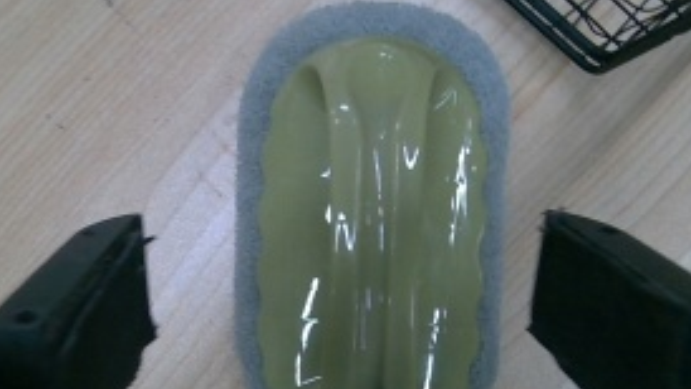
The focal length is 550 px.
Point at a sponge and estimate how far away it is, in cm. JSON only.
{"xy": [377, 97], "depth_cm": 13.8}
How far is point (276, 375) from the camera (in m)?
0.146
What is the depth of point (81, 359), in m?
0.071
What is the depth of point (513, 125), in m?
0.173
